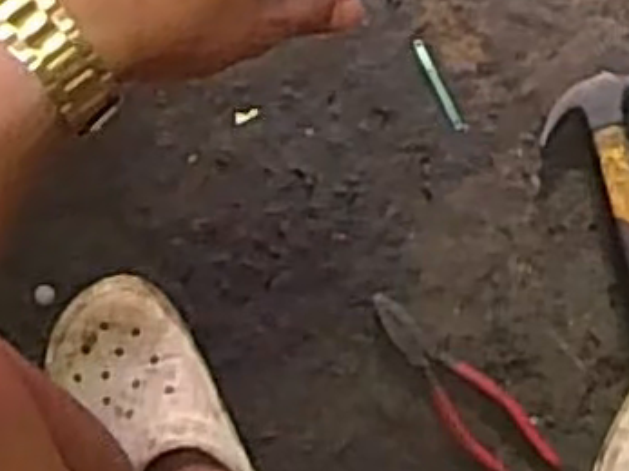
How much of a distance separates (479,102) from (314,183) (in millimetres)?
135

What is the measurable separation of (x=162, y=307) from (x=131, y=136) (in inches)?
5.03

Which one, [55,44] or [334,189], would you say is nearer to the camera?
[55,44]

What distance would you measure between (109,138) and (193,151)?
0.192 feet

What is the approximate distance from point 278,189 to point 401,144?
9.6 centimetres

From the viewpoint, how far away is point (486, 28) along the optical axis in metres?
0.882

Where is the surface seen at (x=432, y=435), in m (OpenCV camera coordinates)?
(0.084, 0.143, 0.845)

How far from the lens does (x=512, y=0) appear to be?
34.75 inches

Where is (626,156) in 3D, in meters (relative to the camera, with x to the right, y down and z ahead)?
(0.218, -0.056, 0.822)

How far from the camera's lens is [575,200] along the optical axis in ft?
2.781

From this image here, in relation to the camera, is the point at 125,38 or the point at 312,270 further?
the point at 312,270

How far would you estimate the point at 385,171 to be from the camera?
876mm

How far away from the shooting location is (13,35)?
0.387 meters

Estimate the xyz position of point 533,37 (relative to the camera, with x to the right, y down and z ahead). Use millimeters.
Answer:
(162, -147, 879)

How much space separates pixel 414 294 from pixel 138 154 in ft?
0.724

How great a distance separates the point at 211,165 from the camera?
0.880m

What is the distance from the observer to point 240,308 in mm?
869

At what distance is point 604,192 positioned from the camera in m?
0.836

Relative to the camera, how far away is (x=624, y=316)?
83.4 centimetres

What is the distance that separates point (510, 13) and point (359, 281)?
0.749ft

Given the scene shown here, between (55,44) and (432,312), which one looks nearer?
(55,44)
